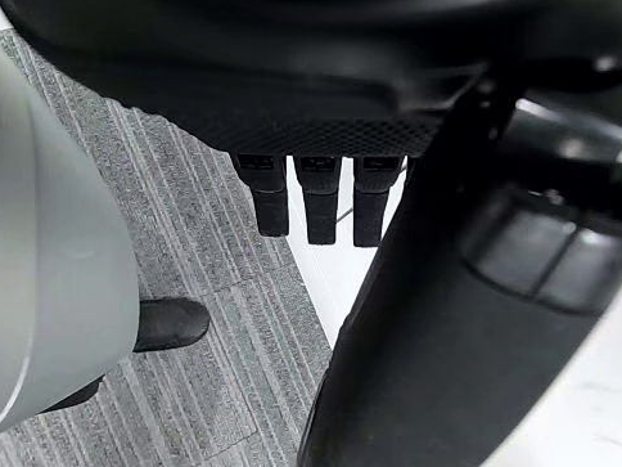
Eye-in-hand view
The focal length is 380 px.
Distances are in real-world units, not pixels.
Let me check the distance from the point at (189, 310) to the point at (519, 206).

Straight-line distance, the point at (189, 310) to the point at (519, 206): 0.551 m.

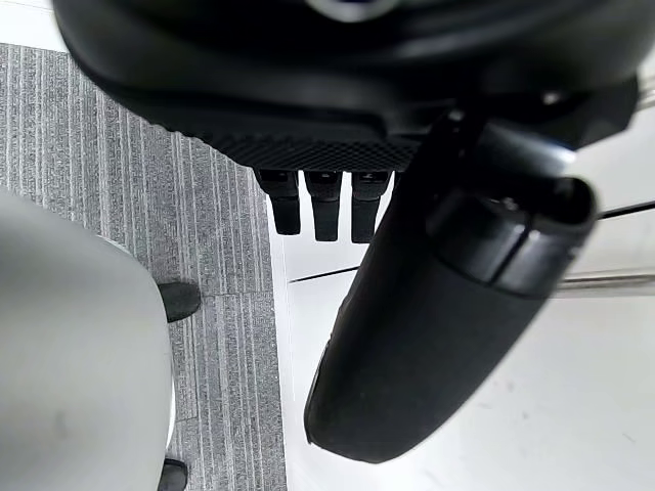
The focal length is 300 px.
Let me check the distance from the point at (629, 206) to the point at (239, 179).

Straight-line distance, the point at (629, 206) to the point at (239, 179): 0.605 m.

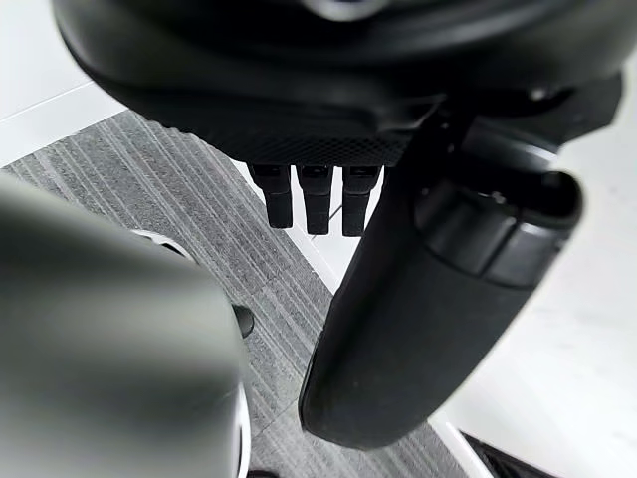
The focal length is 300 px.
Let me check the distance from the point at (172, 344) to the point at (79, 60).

Straight-line distance, the point at (172, 344) to the point at (79, 60): 0.071 m.

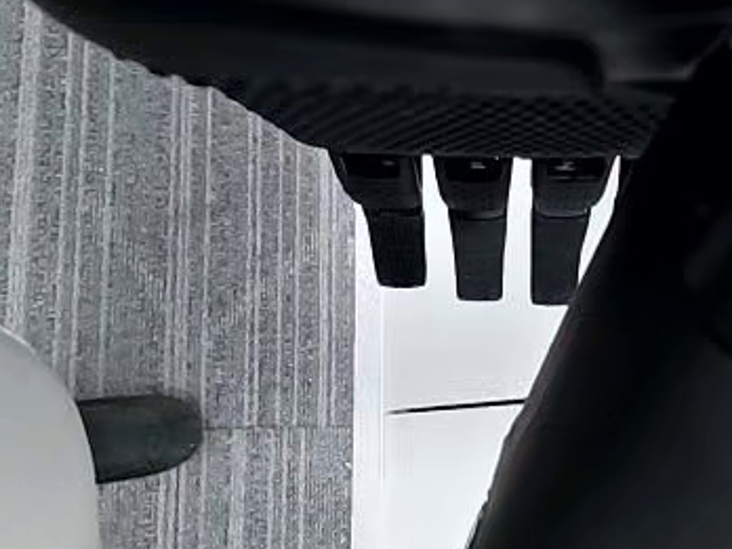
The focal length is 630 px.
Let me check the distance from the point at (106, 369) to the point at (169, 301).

Straight-line distance, the point at (106, 369) to the point at (169, 301): 0.075 m.

